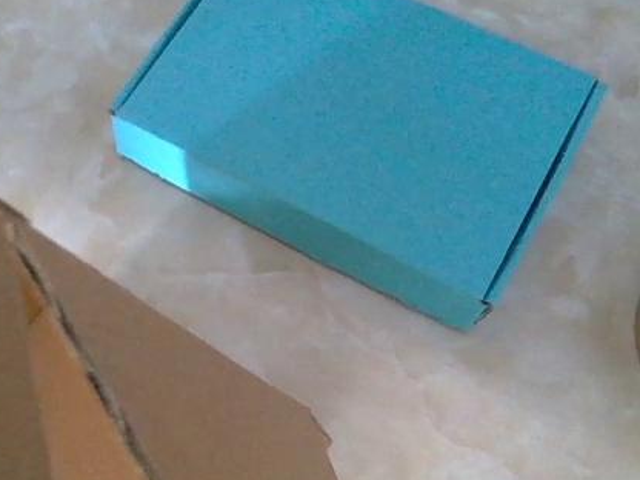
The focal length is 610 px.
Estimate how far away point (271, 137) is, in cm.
27.8
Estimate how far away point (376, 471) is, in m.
0.266
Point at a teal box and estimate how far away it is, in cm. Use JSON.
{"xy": [386, 136], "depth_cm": 27.6}
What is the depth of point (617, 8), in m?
0.329
